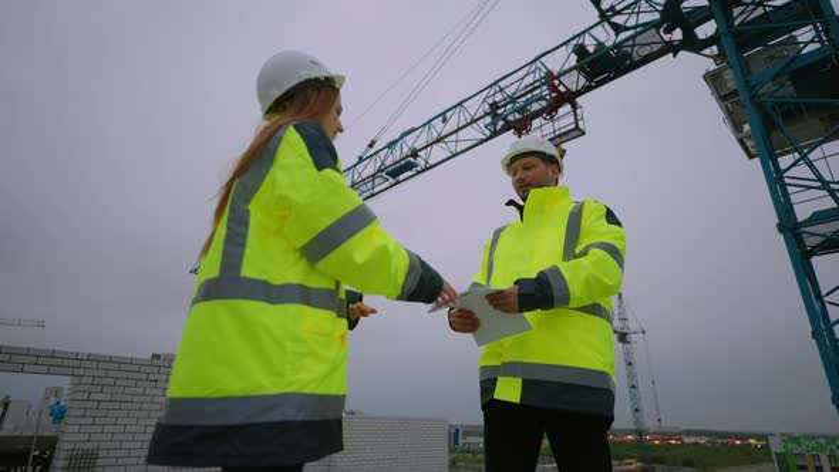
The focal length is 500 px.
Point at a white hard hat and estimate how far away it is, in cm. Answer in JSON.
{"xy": [289, 76], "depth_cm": 160.6}
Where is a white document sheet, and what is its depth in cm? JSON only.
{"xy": [491, 317], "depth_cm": 171.0}
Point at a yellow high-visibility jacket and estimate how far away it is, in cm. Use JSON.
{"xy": [279, 313], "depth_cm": 123.5}
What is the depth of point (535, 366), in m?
1.708
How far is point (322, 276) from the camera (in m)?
1.360
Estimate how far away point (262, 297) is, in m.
1.242
